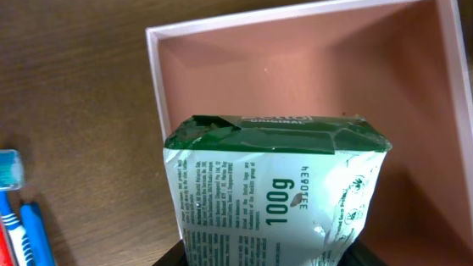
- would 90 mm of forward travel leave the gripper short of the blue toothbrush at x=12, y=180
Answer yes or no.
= yes
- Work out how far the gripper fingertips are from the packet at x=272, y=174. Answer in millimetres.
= 42
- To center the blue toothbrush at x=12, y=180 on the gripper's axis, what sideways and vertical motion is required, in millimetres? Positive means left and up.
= (+228, -62)
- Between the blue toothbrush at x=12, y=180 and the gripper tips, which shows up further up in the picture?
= the blue toothbrush at x=12, y=180
